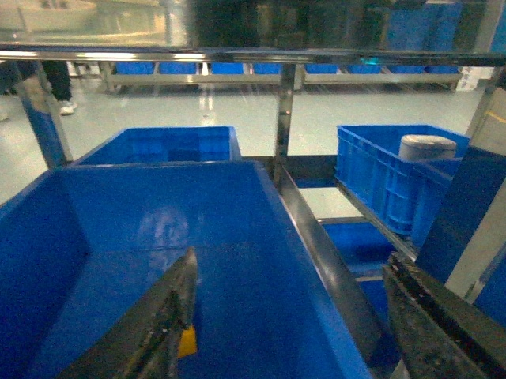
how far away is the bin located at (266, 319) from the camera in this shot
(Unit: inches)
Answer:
From where the picture was taken, the bin located at (266, 319) is about 17.9 inches away.
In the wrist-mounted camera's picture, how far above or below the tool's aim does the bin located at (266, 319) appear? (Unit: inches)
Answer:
Looking through the wrist camera, the vertical separation between the gripper's forward line and the bin located at (266, 319) is 12.3 inches down.
